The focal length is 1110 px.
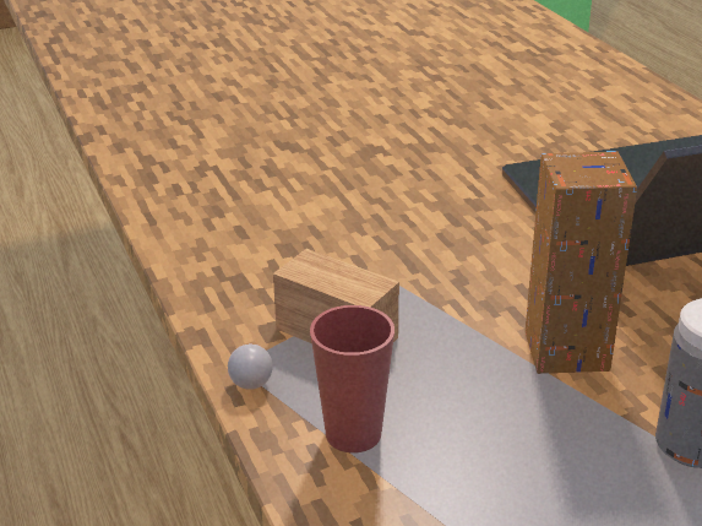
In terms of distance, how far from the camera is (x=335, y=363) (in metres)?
0.857

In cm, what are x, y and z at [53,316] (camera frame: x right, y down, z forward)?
(-64.3, 11.6, 240.1)

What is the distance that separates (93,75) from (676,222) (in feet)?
2.895

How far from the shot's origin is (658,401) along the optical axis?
3.169 ft

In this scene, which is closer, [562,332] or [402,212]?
[562,332]

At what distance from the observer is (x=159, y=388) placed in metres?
2.192

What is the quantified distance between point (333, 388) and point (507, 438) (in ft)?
0.532

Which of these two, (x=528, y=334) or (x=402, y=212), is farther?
(x=402, y=212)

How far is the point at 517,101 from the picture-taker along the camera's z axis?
1500 mm

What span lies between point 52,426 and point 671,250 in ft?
4.425

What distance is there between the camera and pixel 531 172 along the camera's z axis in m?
1.301

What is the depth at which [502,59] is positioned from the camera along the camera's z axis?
1.624m

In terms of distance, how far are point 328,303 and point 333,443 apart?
5.58 inches

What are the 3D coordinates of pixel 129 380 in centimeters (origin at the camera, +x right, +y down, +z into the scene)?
(-44.2, 23.4, 221.3)

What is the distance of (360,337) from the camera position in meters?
0.914

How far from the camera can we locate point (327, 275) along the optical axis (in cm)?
102.5
